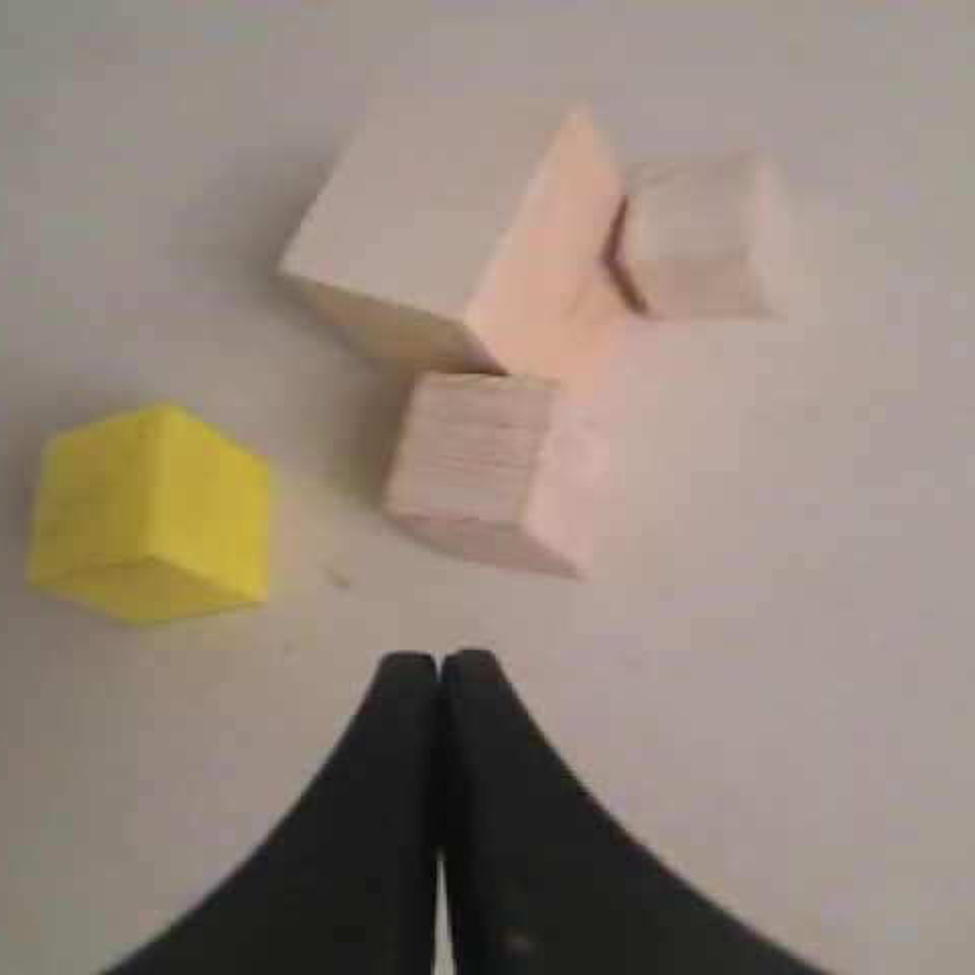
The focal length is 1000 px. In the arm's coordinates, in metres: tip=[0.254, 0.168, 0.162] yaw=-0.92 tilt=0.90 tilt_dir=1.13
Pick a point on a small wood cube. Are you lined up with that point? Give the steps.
Small wood cube: at (496, 476)
Where the gripper would land if lowered vertically: (770, 823)
Offset right in the picture ≈ -0.056 m
Offset up in the picture ≈ 0.093 m
Picture right, in the arm's axes = (cos(yaw), sin(yaw)) = (cos(-0.92), sin(-0.92)) = (0.606, -0.796)
Picture up, in the arm's axes = (-sin(yaw), cos(yaw)) = (0.796, 0.606)
Move = offset right × picture right + offset up × picture up = -0.056 × (0.606, -0.796) + 0.093 × (0.796, 0.606) = (0.040, 0.101) m
New position = tip + move = (0.254, 0.168) + (0.040, 0.101) = (0.294, 0.269) m
Distance to move = √(0.040² + 0.101²) = 0.109 m
Lined up (within 0.02 m)? 0.109 ≥ 0.02, so no
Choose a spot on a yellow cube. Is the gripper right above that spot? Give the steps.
Yellow cube: at (153, 506)
Where the gripper would land if lowered vertically: (770, 823)
Offset right in the picture ≈ -0.181 m
Offset up in the picture ≈ 0.102 m
Picture right, in the arm's axes = (cos(yaw), sin(yaw)) = (cos(-0.92), sin(-0.92)) = (0.606, -0.796)
Picture up, in the arm's axes = (-sin(yaw), cos(yaw)) = (0.796, 0.606)
Move = offset right × picture right + offset up × picture up = -0.181 × (0.606, -0.796) + 0.102 × (0.796, 0.606) = (-0.028, 0.206) m
New position = tip + move = (0.254, 0.168) + (-0.028, 0.206) = (0.226, 0.374) m
Distance to move = √((-0.028)² + 0.206²) = 0.208 m
Lined up (within 0.02 m)? 0.208 ≥ 0.02, so no
